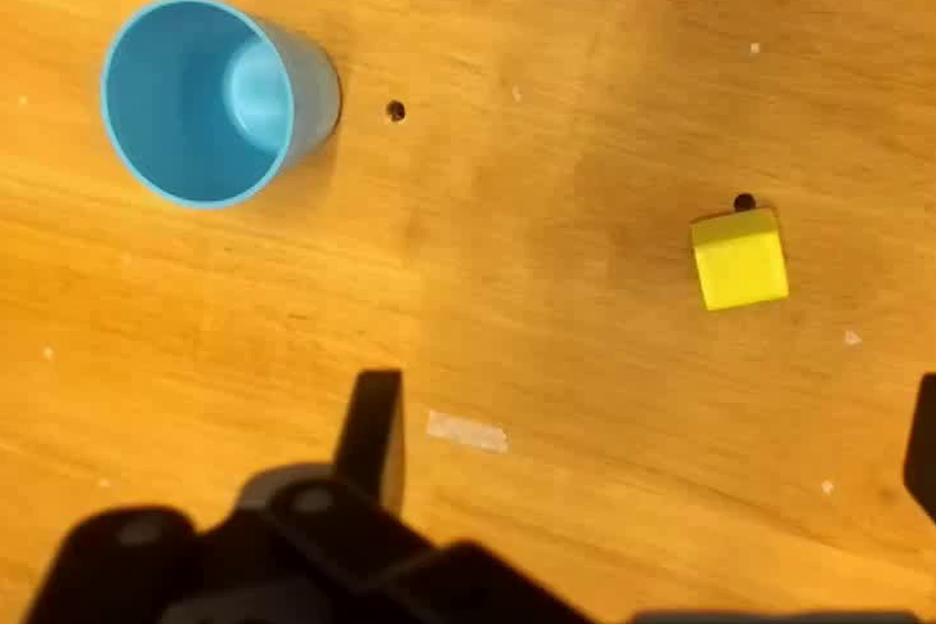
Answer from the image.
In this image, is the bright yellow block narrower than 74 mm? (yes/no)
yes
